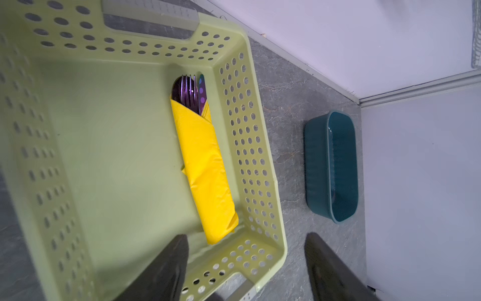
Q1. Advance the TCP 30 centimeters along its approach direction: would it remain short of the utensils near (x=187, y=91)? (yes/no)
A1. no

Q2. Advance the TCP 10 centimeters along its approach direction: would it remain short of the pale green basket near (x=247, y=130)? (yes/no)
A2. yes

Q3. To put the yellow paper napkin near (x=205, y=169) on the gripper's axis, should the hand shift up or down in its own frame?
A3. In the end effector's frame, pointing straight at the yellow paper napkin near (x=205, y=169) requires the gripper to move down.

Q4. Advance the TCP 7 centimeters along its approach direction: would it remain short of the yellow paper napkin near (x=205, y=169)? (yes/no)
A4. yes

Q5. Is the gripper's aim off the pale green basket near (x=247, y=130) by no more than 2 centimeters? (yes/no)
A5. yes

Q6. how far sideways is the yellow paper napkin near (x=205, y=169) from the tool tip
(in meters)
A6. Measured sideways from the fingers, the position of the yellow paper napkin near (x=205, y=169) is 0.050 meters left.

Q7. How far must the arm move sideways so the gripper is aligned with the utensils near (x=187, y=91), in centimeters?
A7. Relative to the jaws, the side-to-side position of the utensils near (x=187, y=91) is 7.0 centimeters left.

